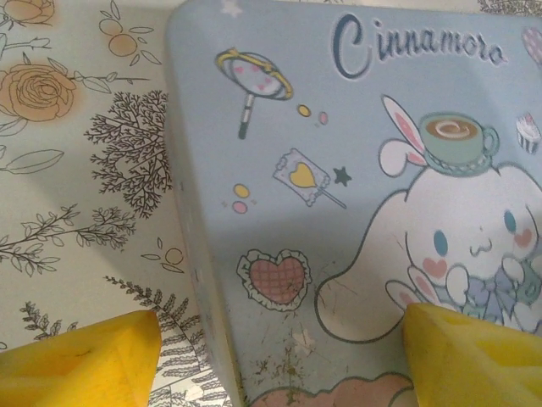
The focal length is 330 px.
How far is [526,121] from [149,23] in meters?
0.174

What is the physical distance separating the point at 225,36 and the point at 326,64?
0.031 metres

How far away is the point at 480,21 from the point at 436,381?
133 mm

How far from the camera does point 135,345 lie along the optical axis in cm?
8.0

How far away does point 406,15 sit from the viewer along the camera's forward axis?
4.52 inches

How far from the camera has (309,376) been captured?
83mm

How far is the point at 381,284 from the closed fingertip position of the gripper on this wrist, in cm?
3.1

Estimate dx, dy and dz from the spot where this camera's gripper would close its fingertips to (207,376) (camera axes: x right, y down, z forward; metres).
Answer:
(-0.030, 0.040, 0.047)

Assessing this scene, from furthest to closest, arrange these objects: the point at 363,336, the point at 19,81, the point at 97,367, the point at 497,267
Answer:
1. the point at 19,81
2. the point at 497,267
3. the point at 363,336
4. the point at 97,367

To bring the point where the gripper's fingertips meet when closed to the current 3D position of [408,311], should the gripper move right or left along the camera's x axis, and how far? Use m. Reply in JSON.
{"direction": "right", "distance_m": 0.035}

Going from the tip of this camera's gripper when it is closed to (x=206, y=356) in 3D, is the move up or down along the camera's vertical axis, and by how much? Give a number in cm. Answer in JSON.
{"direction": "down", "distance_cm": 3.2}

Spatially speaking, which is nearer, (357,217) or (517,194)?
(357,217)

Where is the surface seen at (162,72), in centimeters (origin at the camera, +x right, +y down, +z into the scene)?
(-5.4, -6.4, 15.9)

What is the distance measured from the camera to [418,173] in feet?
0.345

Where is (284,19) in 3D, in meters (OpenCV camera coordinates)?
(0.003, -0.054, 0.097)

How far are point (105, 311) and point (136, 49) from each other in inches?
4.72

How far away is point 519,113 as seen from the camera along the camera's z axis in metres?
0.128

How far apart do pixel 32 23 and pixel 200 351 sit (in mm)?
161

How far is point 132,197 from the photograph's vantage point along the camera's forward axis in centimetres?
14.4

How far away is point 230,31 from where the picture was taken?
9.1 centimetres

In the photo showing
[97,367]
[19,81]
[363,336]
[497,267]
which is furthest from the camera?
[19,81]

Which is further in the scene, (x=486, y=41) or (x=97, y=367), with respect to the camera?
(x=486, y=41)

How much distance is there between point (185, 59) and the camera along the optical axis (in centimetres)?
8.6

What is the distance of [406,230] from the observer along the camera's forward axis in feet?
0.328

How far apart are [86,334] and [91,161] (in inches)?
3.47

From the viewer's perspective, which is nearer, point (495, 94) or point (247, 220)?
point (247, 220)

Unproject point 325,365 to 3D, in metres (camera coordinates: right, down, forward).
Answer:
(0.013, 0.042, 0.085)
